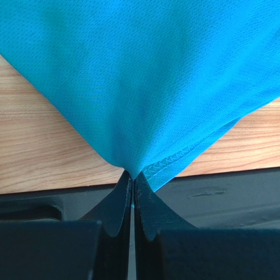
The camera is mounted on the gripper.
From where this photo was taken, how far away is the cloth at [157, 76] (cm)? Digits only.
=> 12
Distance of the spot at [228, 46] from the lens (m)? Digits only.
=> 0.12
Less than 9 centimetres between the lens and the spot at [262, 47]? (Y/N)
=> N
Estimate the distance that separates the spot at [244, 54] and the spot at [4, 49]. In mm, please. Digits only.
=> 114
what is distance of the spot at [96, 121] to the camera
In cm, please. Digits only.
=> 13
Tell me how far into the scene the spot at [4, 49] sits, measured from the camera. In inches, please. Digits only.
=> 4
